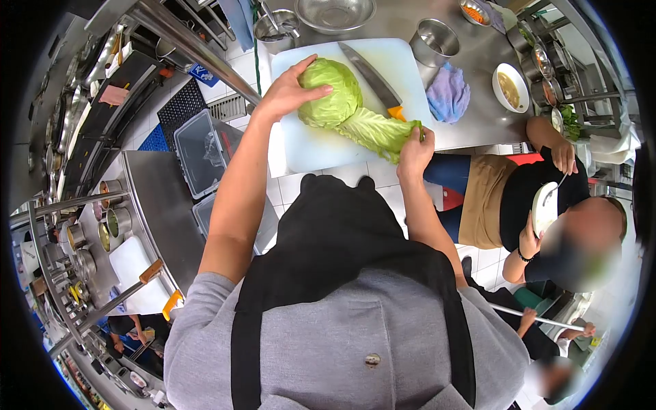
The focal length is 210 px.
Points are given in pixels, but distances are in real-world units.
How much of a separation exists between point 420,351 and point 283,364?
11.4 cm

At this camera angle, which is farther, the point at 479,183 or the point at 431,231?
the point at 479,183

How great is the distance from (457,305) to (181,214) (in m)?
0.994

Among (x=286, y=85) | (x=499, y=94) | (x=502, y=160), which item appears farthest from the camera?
(x=502, y=160)

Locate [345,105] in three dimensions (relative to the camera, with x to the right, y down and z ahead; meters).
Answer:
(0.029, -0.174, 0.383)

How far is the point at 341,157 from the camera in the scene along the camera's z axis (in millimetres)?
508

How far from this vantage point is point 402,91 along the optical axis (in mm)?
472

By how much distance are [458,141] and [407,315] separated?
55.2cm

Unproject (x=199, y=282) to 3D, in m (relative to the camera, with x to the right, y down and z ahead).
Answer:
(-0.166, 0.110, 0.211)

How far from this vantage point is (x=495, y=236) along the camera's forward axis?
712mm

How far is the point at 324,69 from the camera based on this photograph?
34.0cm

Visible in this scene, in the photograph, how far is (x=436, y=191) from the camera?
1440 mm

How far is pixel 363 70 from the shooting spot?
47.0cm

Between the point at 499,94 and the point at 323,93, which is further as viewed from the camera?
the point at 499,94

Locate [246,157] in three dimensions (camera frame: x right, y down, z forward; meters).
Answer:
(-0.139, -0.063, 0.323)

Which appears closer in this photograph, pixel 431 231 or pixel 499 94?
pixel 431 231

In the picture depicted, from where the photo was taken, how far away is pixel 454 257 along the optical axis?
1.132ft

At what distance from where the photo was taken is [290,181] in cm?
139.4

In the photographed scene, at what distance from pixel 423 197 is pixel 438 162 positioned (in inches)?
18.38

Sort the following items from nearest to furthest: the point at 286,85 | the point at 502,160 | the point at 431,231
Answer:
1. the point at 286,85
2. the point at 431,231
3. the point at 502,160

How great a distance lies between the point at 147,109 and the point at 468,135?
2419 mm

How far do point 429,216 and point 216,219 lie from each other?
1.229ft

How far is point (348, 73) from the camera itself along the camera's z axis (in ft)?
1.192
